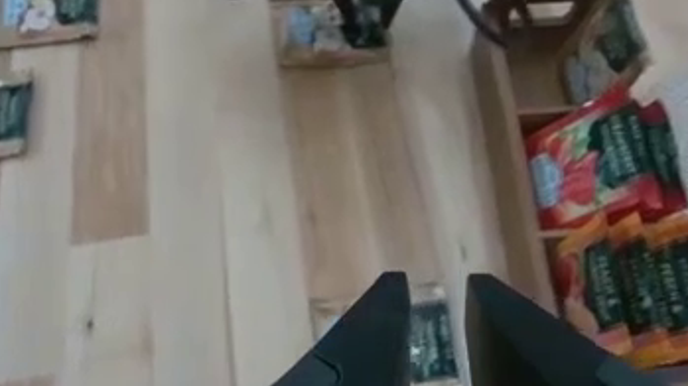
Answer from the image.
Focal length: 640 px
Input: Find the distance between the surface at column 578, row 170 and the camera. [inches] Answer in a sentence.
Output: The surface at column 578, row 170 has a depth from the camera of 13.3 in.
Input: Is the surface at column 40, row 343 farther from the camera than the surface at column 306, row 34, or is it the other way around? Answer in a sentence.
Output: Of the two, the surface at column 40, row 343 and the surface at column 306, row 34, the farther is the surface at column 306, row 34.
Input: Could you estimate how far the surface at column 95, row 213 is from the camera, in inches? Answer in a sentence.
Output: The depth of the surface at column 95, row 213 is 15.4 in.
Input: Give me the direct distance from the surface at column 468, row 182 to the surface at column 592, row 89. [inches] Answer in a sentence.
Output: Going straight from the surface at column 468, row 182 to the surface at column 592, row 89 covers 3.7 in.
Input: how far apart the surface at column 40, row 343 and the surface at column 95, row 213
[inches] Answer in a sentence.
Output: distance from the surface at column 40, row 343 to the surface at column 95, row 213 is roughly 3.1 in
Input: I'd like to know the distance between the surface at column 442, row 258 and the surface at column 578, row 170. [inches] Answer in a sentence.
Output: The 3D distance between the surface at column 442, row 258 and the surface at column 578, row 170 comes to 3.6 in.
